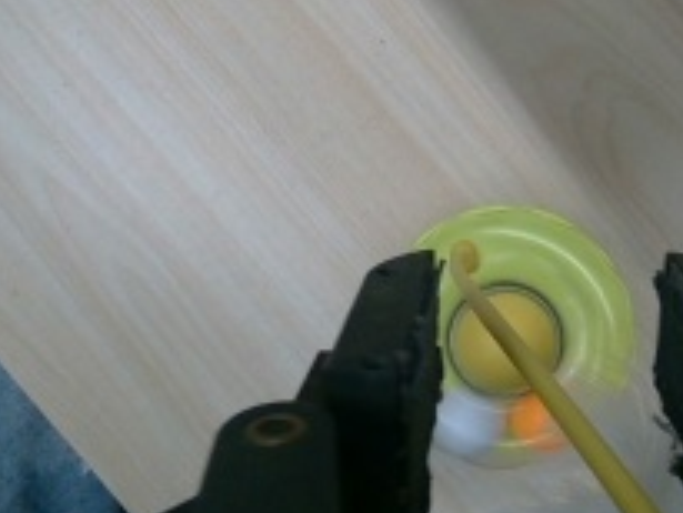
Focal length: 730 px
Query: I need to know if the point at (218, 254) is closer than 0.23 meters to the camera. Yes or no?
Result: No.
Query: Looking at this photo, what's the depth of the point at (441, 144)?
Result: Around 0.285 meters.
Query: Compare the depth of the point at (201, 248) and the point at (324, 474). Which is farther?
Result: The point at (201, 248).
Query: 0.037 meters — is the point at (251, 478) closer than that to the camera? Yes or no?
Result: No.
